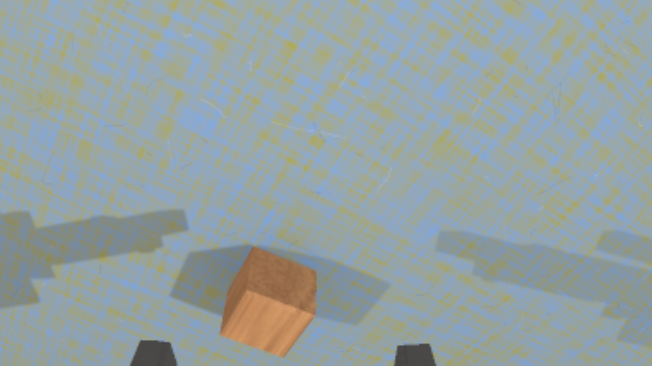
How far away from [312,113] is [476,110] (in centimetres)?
5.4

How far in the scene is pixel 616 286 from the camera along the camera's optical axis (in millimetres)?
215

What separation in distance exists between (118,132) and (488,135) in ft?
0.417

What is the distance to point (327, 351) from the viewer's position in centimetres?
23.3

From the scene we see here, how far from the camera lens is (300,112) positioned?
6.73 inches

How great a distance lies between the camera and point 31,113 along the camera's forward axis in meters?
0.168

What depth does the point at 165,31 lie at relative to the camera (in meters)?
0.155

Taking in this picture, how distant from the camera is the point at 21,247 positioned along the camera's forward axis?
7.86 inches

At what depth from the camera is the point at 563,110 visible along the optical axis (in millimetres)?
170

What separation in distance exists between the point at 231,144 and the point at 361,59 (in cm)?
5.2

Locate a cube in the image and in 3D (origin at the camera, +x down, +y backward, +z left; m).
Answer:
(269, 303), at (0.042, -0.179, 0.020)

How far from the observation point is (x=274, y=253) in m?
0.202

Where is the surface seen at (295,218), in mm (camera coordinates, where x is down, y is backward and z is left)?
(13, -193, 11)

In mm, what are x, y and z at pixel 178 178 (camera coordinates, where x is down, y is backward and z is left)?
(-2, -184, 52)
